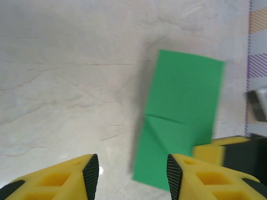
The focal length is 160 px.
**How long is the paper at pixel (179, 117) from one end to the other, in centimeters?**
Lengthwise, the paper at pixel (179, 117) comes in at around 19.5 centimeters.

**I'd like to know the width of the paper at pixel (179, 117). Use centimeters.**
The real width of the paper at pixel (179, 117) is roughly 9.1 centimeters.

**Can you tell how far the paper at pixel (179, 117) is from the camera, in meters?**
The depth of the paper at pixel (179, 117) is 0.219 meters.

